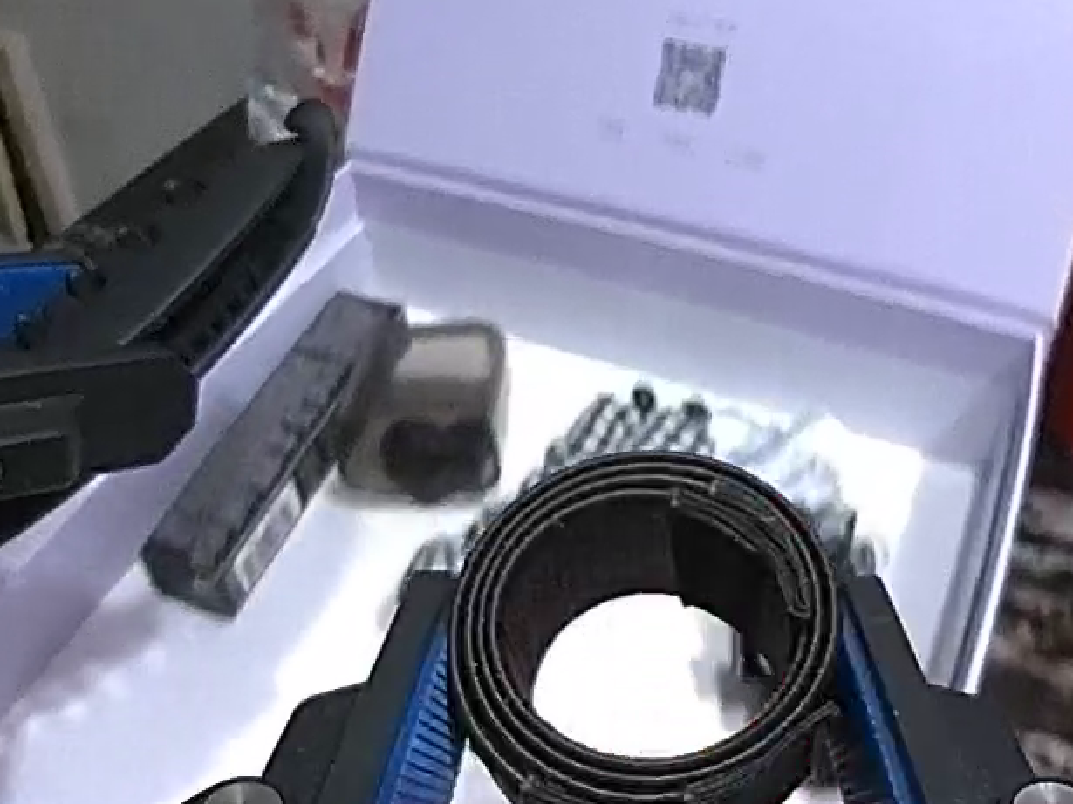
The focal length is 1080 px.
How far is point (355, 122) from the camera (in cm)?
33.3
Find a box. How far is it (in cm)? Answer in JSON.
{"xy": [948, 522], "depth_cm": 29.0}
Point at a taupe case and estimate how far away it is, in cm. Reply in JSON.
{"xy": [433, 428], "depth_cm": 29.2}
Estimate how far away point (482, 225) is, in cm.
32.6
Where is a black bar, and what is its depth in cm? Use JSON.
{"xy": [267, 461], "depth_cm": 28.2}
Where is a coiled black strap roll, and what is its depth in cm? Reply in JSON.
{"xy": [646, 654], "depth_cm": 25.9}
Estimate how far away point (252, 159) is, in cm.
17.2
